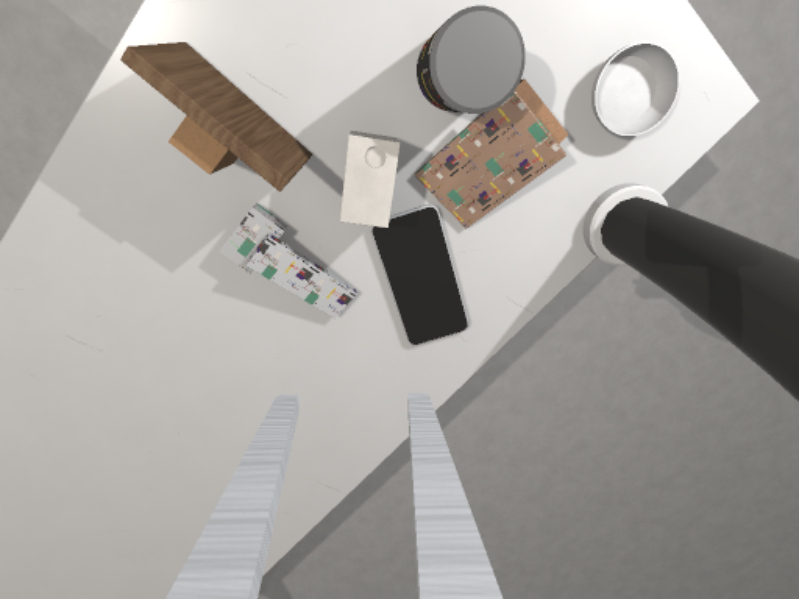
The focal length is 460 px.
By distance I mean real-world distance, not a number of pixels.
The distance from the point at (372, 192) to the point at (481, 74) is 136 millimetres.
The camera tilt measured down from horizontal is 67°.
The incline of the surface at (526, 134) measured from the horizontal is 22°.
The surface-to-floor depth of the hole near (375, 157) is 4 millimetres.
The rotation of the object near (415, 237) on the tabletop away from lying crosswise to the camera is 73°.
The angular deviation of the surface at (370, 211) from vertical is 90°.
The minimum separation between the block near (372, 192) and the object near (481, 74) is 47 millimetres.
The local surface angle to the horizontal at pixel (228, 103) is 79°.
